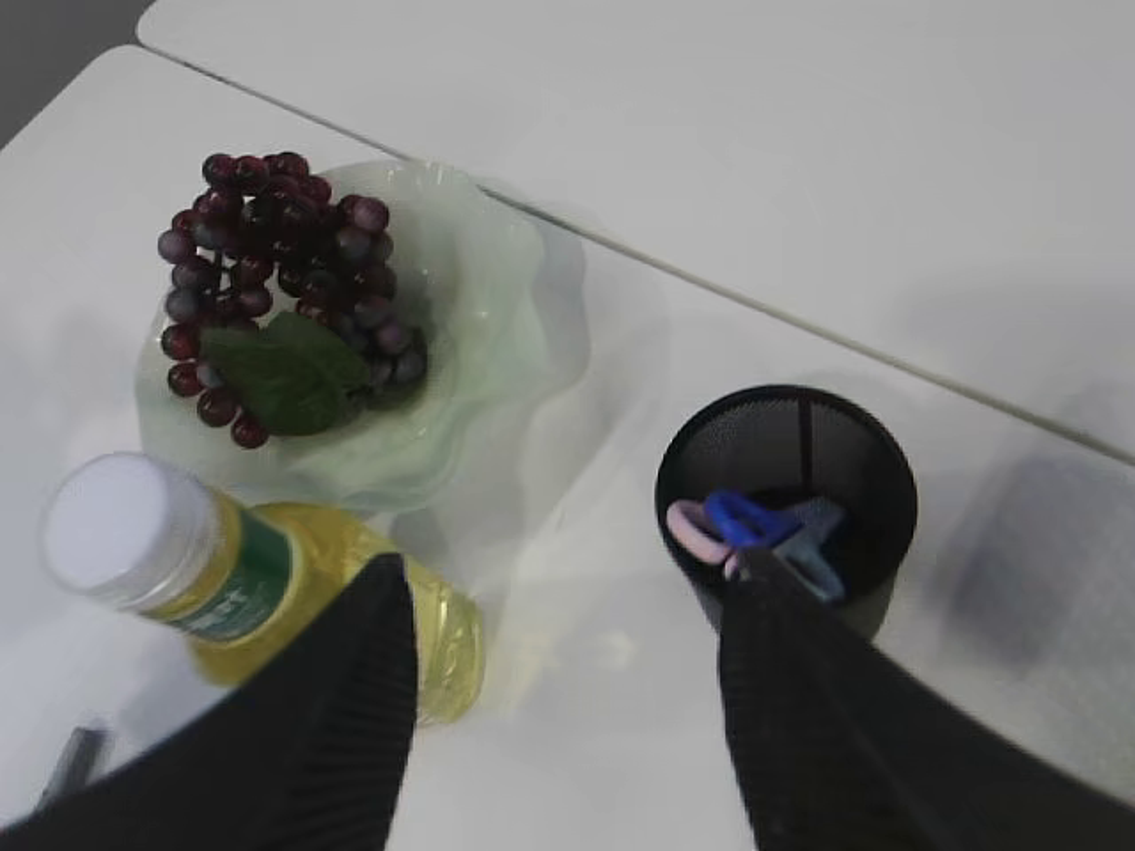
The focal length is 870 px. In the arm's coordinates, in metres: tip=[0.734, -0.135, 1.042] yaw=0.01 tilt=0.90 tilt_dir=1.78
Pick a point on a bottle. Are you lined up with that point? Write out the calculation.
Bottle: at (139, 539)
Going straight down, the gripper lands at: (709, 729)
Gap right in the image ≈ -0.124 m
Gap up in the image ≈ 0.033 m
Image right, in the arm's axes = (cos(yaw), sin(yaw)) = (cos(0.01), sin(0.01)) = (1.000, 0.010)
Image up, in the arm's axes = (-sin(yaw), cos(yaw)) = (-0.010, 1.000)
Move = gap right × image right + gap up × image up = -0.124 × (1.000, 0.010) + 0.033 × (-0.010, 1.000) = (-0.124, 0.032) m
Target = tip + move = (0.734, -0.135) + (-0.124, 0.032) = (0.610, -0.103) m
Distance to move = √((-0.124)² + 0.032²) = 0.128 m
Lined up (within 0.02 m)? 0.128 ≥ 0.02, so no
